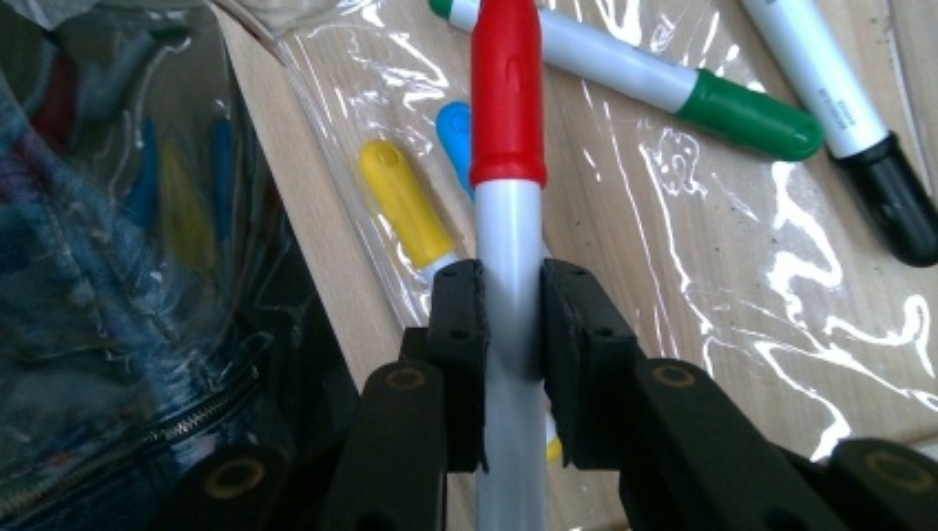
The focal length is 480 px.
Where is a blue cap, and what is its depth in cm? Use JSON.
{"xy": [454, 127], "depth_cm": 16.5}
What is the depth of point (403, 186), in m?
0.17
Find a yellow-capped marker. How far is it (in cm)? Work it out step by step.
Pixel: (401, 200)
Edge pixels: (386, 218), (425, 197)
Span in pixels = sqrt((425 - 386)^2 + (218 - 197)^2) = 44 px
Real span ≈ 1.6 cm
Depth = focal length * real span / span in pixels = 480 * 1.6 / 44 = 17.5 cm
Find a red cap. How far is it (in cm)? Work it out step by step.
Pixel: (507, 94)
Edge pixels: (472, 94), (540, 94)
Span in pixels = 540 - 472 = 68 px
Real span ≈ 1.6 cm
Depth = focal length * real span / span in pixels = 480 * 1.6 / 68 = 11.3 cm
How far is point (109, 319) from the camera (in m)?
0.23
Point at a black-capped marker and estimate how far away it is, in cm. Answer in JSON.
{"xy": [883, 189], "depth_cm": 15.3}
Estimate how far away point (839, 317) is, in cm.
17.5
